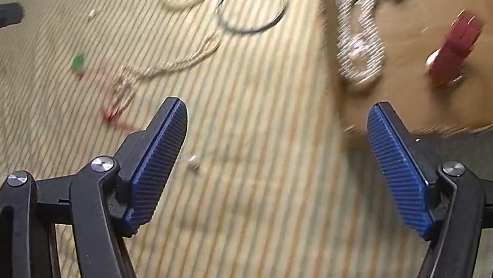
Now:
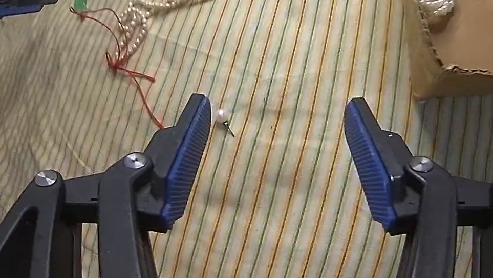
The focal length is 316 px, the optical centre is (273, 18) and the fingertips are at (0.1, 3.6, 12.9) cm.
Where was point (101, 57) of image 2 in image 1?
[96, 111]
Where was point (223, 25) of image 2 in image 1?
[195, 90]
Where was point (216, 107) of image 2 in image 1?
[188, 152]
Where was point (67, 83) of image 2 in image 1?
[67, 130]
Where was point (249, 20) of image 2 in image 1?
[215, 87]
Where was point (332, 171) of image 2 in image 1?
[277, 203]
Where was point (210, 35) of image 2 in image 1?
[185, 98]
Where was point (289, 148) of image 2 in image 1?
[244, 186]
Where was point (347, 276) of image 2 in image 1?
out of view
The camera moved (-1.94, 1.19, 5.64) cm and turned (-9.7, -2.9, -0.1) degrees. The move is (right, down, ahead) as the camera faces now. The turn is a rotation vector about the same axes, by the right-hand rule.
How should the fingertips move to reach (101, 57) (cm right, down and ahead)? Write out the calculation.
Match in image 1: (96, 111)
Lens distortion: too large to triangulate
Depth by eye: about 22.5 cm
Right of the camera: about -13.9 cm
Down from the camera: about 3.1 cm
Offset = (right, down, depth) - fingertips = (-13.9, 3.1, 22.5) - (0.1, 3.6, 12.9) = (-14.0, -0.5, 9.6) cm
Would the fingertips close on that exact spot? no
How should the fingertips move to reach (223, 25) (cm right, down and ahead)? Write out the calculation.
Match in image 1: (195, 90)
Lens distortion: too large to triangulate
Depth by eye: about 21.3 cm
Right of the camera = (x - centre x) * depth / focal length = (223 - 273) * 21.3 / 316 = -3.4 cm
Down from the camera = (y - centre y) * depth / focal length = (25 - 18) * 21.3 / 316 = 0.5 cm
Offset = (right, down, depth) - fingertips = (-3.4, 0.5, 21.3) - (0.1, 3.6, 12.9) = (-3.5, -3.1, 8.4) cm
Would the fingertips close on that exact spot? no
